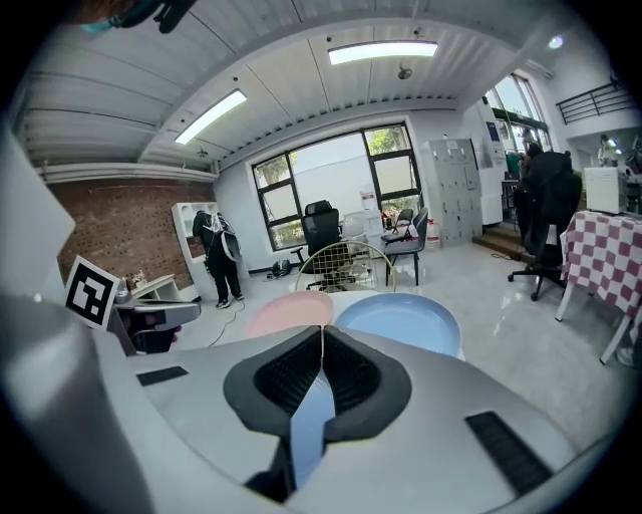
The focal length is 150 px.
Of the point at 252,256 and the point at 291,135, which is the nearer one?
the point at 291,135

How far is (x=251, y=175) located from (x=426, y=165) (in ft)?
11.806

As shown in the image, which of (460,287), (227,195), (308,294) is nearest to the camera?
(308,294)

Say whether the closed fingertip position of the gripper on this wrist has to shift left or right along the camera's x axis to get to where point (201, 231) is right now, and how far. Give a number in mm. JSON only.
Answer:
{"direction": "left", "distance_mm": 1734}

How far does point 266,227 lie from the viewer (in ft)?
11.404

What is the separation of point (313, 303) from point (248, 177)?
11.601 feet

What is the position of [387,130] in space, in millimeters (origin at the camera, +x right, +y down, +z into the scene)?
(1328, -2497, 2504)

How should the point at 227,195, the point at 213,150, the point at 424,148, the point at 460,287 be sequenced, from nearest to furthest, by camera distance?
the point at 460,287 < the point at 424,148 < the point at 213,150 < the point at 227,195

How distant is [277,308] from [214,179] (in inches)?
156.51

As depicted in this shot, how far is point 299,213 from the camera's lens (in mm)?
3286

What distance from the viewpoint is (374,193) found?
2445 millimetres

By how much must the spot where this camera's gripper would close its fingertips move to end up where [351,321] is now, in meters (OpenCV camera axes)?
(0.074, 0.112, 0.229)

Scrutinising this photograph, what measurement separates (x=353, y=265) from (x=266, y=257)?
2.102 m

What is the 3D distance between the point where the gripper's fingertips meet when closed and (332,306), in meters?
0.287

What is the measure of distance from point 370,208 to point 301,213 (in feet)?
4.997

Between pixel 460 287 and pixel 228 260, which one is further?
pixel 228 260

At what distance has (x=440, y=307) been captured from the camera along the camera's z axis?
263mm

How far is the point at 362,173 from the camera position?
2.832 metres

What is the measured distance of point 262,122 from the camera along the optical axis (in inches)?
84.77

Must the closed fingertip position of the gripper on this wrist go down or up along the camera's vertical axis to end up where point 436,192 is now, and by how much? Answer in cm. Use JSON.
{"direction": "up", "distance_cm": 102.7}

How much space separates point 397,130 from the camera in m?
2.464

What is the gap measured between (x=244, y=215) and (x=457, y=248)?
4287mm

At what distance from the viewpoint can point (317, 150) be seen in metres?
2.895

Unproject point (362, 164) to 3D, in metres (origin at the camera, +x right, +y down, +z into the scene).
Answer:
(0.799, -1.765, 2.789)

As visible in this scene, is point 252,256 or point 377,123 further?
point 252,256

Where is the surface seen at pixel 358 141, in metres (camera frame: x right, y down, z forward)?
(0.726, -2.258, 2.680)

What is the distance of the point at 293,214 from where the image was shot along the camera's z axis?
11.015 ft
